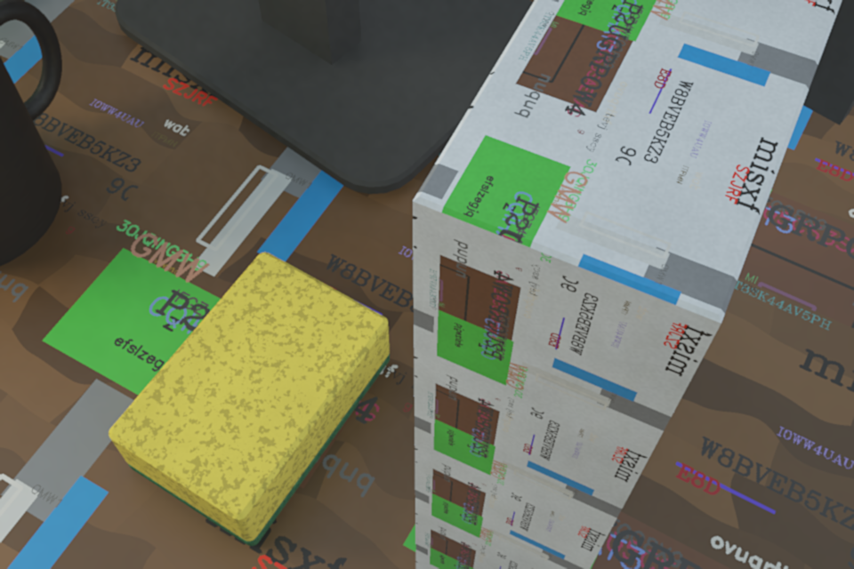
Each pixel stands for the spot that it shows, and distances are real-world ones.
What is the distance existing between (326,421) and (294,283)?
66 millimetres

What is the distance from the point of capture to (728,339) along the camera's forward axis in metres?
0.476

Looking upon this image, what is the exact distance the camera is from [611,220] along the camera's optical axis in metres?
0.160

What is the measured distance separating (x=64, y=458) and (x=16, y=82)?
0.237m

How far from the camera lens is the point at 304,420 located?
411mm

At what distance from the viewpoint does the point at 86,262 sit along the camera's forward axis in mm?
496

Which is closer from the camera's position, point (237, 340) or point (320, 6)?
point (237, 340)

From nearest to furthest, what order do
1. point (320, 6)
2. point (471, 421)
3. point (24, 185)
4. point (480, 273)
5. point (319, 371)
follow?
point (480, 273)
point (471, 421)
point (319, 371)
point (24, 185)
point (320, 6)

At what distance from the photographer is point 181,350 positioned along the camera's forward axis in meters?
0.428

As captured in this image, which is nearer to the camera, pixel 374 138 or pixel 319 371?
pixel 319 371

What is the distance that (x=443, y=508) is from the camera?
0.930 ft

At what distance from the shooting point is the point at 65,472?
438 mm

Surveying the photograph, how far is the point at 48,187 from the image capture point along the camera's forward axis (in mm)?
498

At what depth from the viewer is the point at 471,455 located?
24.1 cm

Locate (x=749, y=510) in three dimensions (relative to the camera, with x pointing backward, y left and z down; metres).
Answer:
(-0.431, -0.141, 0.099)

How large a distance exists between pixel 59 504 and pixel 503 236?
0.338 m

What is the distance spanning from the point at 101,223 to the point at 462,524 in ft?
0.989

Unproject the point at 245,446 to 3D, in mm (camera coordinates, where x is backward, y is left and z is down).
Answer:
(-405, 75, 67)

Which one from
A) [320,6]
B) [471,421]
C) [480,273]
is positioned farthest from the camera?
[320,6]

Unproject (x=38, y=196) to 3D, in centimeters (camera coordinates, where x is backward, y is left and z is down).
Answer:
(-49.0, 19.3, -4.4)

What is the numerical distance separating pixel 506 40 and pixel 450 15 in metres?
0.038

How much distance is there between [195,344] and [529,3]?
0.964ft

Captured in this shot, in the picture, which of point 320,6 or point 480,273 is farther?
point 320,6
